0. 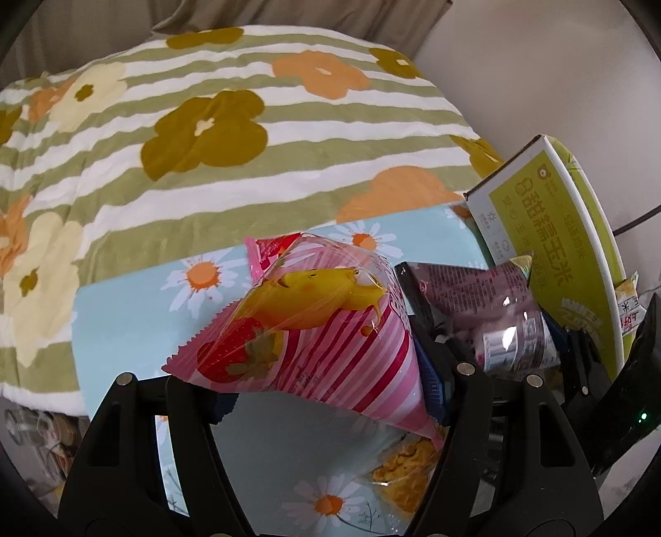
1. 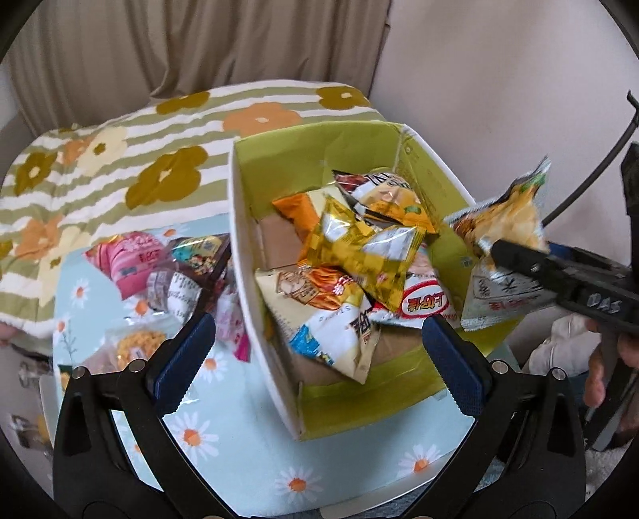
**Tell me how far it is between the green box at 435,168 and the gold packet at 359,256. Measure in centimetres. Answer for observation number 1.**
17.0

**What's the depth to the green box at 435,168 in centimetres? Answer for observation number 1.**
28.9

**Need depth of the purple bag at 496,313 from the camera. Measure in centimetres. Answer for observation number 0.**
14.0

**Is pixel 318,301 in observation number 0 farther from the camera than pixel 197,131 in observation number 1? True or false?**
false

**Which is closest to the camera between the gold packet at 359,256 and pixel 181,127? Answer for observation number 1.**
gold packet at 359,256

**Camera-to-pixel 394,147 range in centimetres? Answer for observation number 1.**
34.4

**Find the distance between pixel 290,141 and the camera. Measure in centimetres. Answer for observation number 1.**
29.3

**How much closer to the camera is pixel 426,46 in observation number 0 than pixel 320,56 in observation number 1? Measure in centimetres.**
15.9

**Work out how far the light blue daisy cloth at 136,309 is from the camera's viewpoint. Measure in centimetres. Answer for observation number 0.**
13.5

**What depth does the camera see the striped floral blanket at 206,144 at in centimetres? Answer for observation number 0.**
40.3

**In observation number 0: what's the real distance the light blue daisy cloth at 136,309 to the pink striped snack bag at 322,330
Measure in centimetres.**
14.4

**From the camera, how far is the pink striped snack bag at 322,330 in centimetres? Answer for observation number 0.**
7.7

